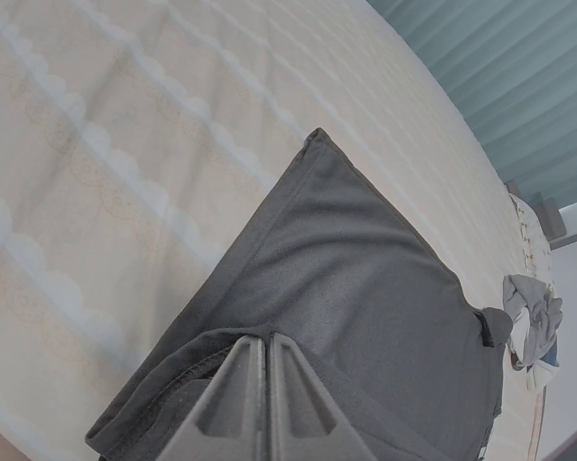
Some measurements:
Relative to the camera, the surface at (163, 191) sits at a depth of 15 cm.
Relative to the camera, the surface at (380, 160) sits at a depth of 31 cm.
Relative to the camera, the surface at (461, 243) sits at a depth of 40 cm.
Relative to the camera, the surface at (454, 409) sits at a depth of 25 cm.
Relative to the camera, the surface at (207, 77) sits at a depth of 19 cm.
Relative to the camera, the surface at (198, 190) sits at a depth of 16 cm.
